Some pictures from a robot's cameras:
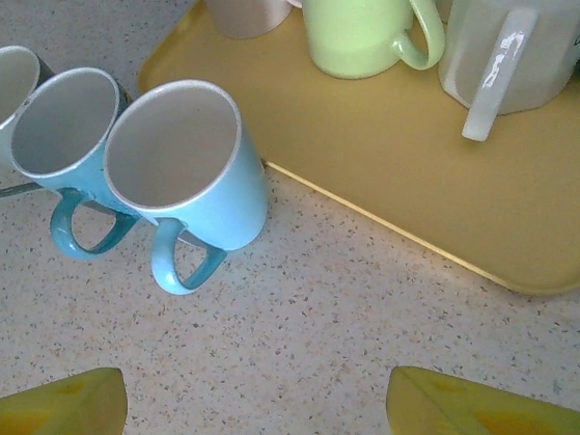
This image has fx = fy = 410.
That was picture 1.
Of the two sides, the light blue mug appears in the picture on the left.
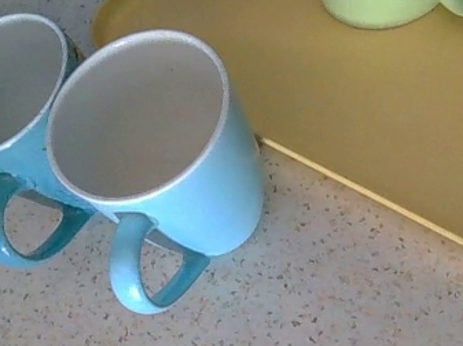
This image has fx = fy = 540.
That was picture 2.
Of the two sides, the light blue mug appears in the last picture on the left.
